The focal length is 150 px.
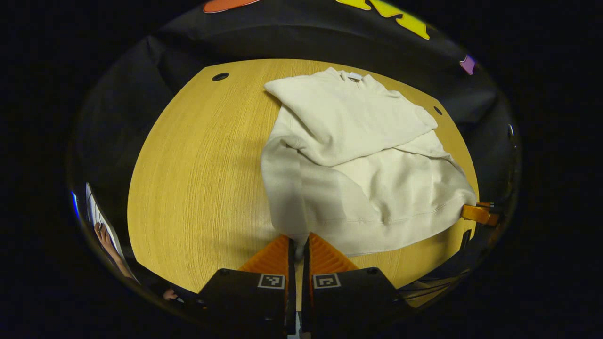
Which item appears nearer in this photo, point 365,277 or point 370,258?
point 365,277

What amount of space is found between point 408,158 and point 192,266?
380 millimetres

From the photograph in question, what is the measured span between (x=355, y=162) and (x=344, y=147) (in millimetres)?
29

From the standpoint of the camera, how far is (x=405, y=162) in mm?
202

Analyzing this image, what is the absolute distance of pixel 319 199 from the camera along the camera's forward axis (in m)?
0.16

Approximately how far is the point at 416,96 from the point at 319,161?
399 millimetres

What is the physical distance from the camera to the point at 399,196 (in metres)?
0.18

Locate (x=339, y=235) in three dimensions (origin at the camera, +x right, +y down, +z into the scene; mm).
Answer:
(45, 82, 153)

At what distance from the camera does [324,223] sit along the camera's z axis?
0.16 meters

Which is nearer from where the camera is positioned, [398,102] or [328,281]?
[328,281]

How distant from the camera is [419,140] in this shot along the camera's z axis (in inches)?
8.53

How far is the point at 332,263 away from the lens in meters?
0.09

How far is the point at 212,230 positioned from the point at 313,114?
22.3cm

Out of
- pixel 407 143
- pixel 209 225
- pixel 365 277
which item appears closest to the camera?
pixel 365 277

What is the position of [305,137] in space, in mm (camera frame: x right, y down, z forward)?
(6, -54, 198)

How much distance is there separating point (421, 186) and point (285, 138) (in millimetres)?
220

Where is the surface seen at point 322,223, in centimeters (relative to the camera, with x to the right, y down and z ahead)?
(2.4, 6.5, 15.8)

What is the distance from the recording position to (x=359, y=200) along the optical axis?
0.565 ft

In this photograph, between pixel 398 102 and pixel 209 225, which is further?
pixel 398 102

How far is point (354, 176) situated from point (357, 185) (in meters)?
0.02

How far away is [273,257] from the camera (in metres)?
0.10

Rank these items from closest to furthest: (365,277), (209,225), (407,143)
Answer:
(365,277) < (209,225) < (407,143)

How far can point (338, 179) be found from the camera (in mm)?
177
